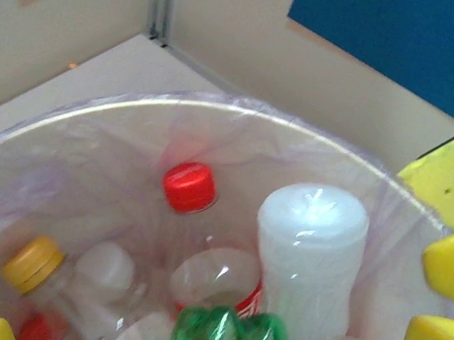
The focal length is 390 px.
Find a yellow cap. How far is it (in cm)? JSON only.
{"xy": [39, 257], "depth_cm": 20.6}
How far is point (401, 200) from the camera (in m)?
0.195
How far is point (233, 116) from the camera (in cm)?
20.5
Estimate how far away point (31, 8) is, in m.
0.519
